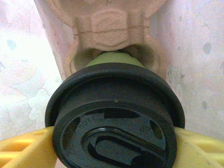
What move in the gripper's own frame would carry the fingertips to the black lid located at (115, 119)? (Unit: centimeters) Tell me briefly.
0.1 cm right, 2.2 cm up and 1.1 cm back to reach the black lid located at (115, 119).
